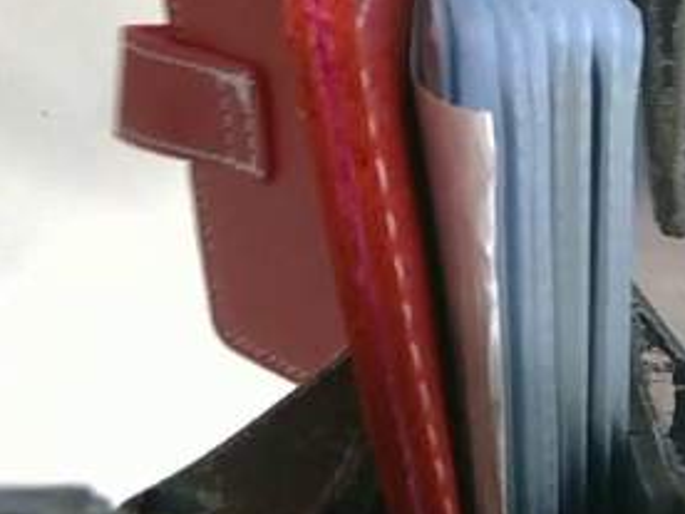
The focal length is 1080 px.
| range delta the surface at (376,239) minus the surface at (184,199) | -465 millimeters. |
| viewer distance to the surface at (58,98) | 517 millimeters. |
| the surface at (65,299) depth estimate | 498 millimeters. |
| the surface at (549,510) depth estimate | 70 millimeters. |
